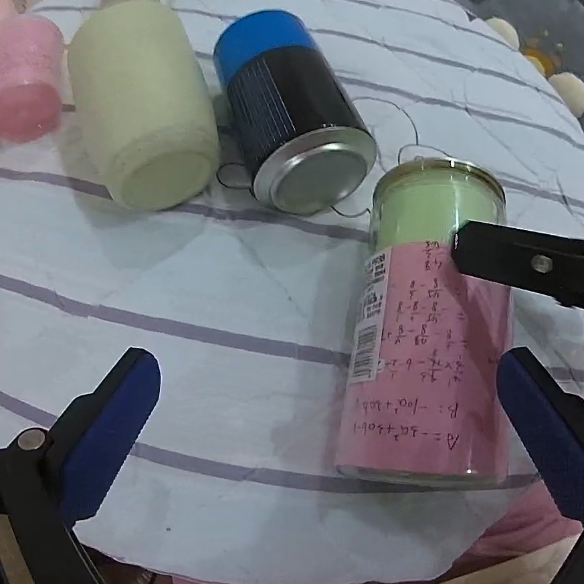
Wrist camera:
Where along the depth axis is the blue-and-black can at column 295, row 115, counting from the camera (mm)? 182 mm from the camera.
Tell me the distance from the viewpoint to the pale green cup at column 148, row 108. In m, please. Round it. Looks like 0.17 m.
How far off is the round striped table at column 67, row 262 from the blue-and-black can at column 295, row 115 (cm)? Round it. It comes to 14 cm.
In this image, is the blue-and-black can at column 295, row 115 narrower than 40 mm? no
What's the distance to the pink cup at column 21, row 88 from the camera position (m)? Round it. 0.19 m, roughly.
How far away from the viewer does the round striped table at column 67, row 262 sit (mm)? I'd estimate 185 mm.
